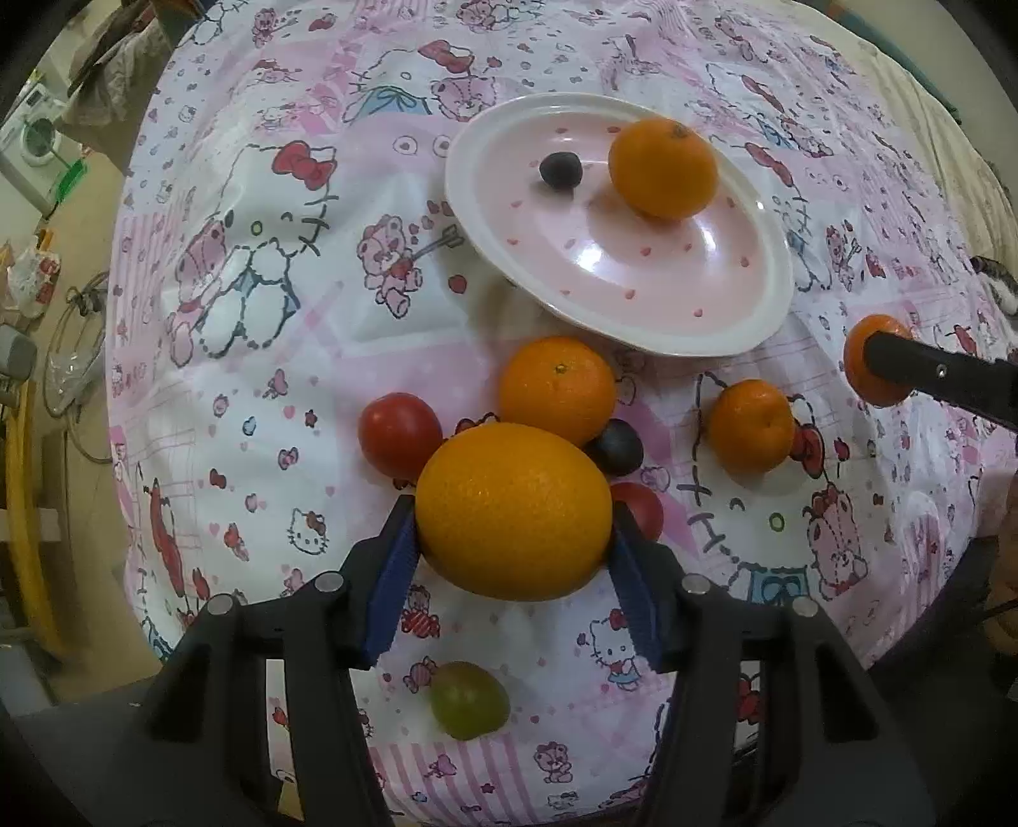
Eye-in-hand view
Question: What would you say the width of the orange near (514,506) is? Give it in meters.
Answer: 0.054 m.

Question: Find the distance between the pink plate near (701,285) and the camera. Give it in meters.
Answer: 0.187 m.

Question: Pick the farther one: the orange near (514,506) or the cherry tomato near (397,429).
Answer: The cherry tomato.

